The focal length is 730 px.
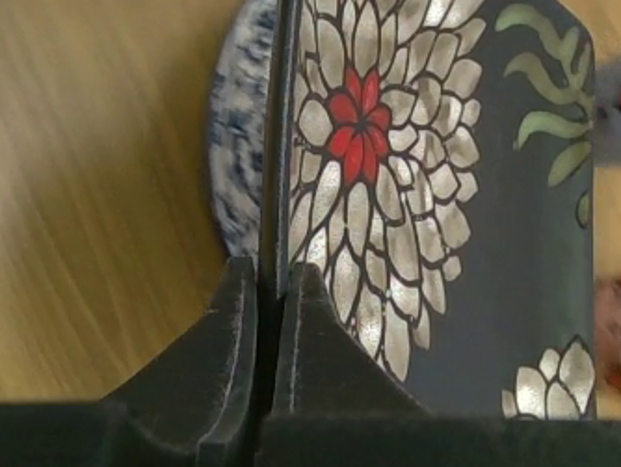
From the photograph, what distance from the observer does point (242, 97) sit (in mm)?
259

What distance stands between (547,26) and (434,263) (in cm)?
9.8

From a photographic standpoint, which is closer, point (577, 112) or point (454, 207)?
point (454, 207)

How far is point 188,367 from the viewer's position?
0.307ft

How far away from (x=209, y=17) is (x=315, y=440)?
12.39 inches

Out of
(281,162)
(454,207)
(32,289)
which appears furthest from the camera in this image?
(32,289)

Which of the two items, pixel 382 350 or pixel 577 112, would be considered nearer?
pixel 382 350

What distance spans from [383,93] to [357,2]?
25 mm

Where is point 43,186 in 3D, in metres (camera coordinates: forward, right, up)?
(0.285, -0.105, 0.018)

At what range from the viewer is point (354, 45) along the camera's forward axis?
0.168m

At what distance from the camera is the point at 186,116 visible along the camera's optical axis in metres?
0.317

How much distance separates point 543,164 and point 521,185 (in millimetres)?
17

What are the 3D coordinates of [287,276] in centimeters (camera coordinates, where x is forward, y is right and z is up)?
(13.6, -0.4, -0.8)

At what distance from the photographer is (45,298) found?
0.283 m

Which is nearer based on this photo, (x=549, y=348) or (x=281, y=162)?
(x=281, y=162)

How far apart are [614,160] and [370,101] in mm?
265

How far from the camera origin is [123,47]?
305 millimetres

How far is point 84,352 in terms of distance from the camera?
0.946 ft

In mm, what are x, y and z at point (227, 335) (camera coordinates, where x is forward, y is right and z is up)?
(106, -12, -15)

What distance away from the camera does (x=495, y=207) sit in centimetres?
23.4

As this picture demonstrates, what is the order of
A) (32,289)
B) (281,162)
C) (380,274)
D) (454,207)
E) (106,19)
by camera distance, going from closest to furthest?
(281,162) → (380,274) → (454,207) → (32,289) → (106,19)

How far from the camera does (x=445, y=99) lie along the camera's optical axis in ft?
0.680

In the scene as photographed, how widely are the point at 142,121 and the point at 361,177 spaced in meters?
0.160
